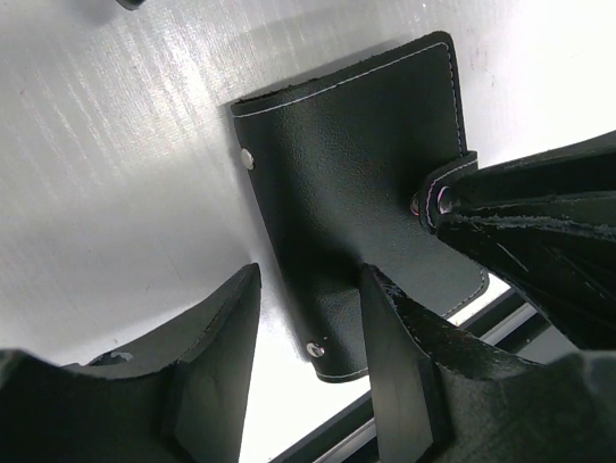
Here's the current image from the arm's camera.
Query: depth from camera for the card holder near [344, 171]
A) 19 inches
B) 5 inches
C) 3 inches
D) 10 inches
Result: B)
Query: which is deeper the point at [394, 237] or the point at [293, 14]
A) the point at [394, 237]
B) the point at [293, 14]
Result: A)
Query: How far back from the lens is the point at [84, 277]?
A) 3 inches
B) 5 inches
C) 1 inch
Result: B)
